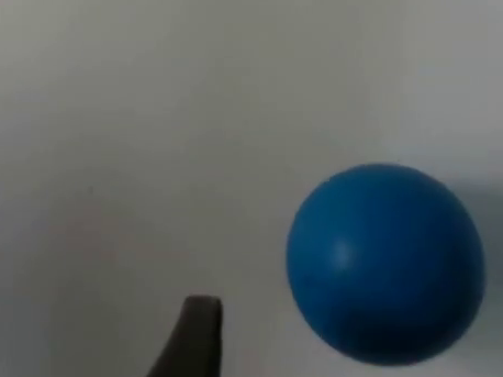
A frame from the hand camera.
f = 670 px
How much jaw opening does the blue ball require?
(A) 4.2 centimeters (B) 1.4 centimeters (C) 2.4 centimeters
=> (A) 4.2 centimeters
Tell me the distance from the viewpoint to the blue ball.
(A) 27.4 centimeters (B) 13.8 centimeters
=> (B) 13.8 centimeters
